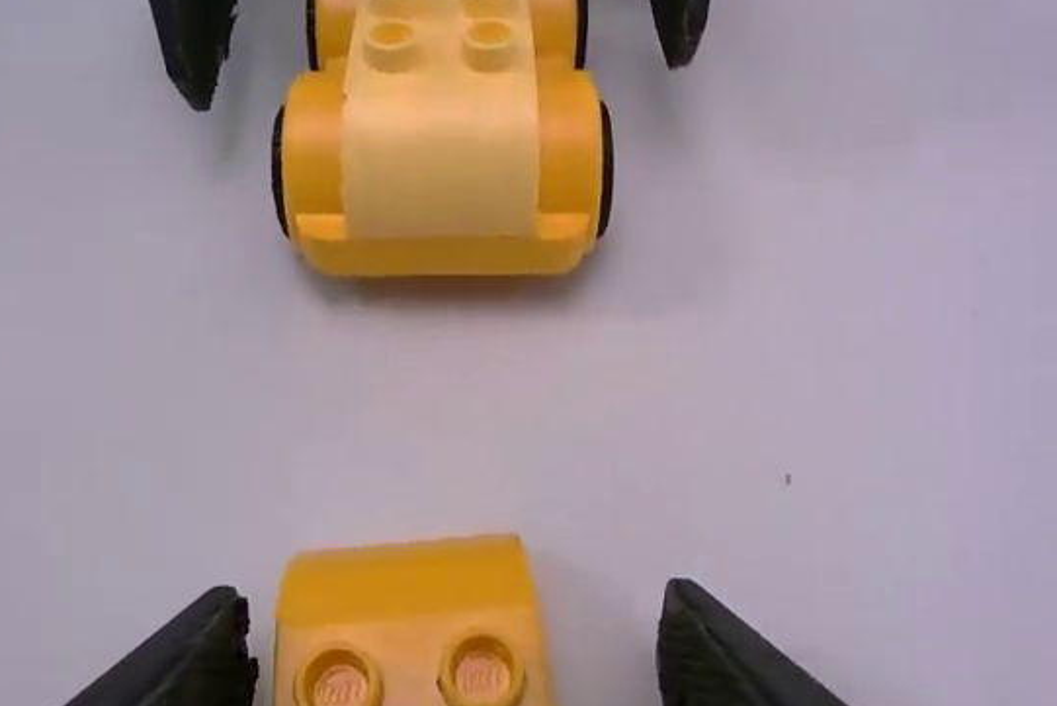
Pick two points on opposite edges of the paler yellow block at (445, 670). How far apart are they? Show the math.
Physical span ≈ 3.1 cm
Edges: (276, 670), (548, 670)
Apparent span = 548 - 276 = 272 px
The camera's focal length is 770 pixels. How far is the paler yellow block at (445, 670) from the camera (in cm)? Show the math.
Distance = focal length × physical span / apparent span = 770 × 3.1 / 272 = 8.8 cm
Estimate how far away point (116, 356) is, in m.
0.14
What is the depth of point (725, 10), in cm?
20.8
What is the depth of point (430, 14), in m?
0.14
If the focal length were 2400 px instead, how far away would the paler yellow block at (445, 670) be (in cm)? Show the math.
Distance = focal length × physical span / apparent span = 2400 × 3.1 / 272 = 27.4 cm
